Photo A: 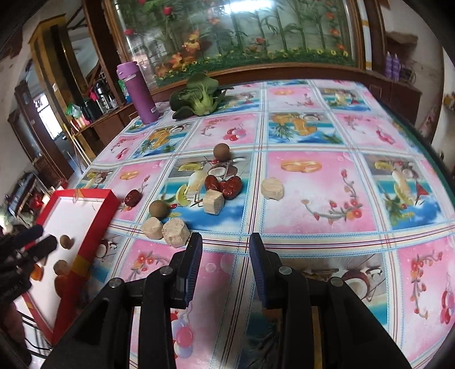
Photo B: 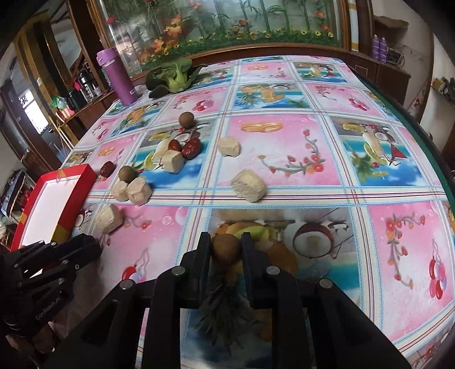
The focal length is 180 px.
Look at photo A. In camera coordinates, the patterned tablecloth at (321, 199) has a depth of 16.2 cm.
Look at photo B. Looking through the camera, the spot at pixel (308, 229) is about 12.0 cm away.
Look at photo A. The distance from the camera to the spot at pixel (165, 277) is 6.9 cm.
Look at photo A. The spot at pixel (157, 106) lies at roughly 57.8 cm from the camera.
